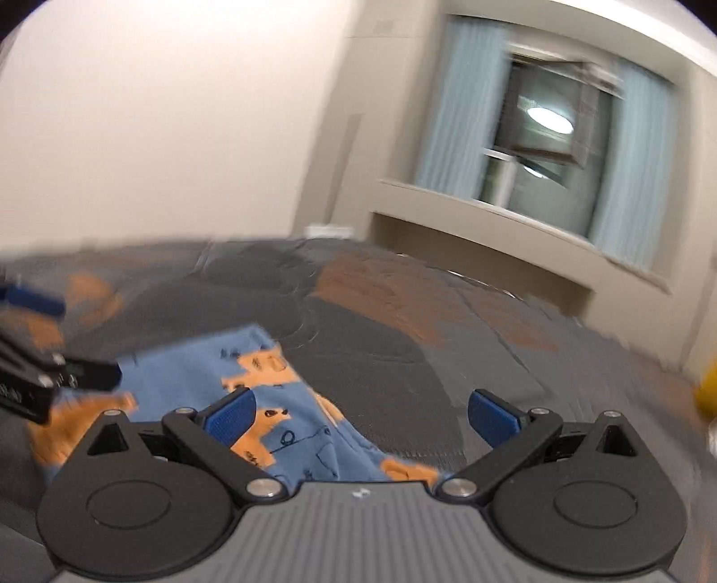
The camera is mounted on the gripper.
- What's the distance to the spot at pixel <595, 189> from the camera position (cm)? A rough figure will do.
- Looks like 202 centimetres.
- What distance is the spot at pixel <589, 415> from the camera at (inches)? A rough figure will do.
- 15 inches.
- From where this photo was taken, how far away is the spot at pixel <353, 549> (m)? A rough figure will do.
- It's roughly 0.04 metres from the lens.
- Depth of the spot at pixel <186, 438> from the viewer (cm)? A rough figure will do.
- Around 7 centimetres.
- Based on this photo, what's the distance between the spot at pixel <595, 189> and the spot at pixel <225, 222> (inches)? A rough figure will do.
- Somewhere around 105 inches.
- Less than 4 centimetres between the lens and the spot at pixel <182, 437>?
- nope
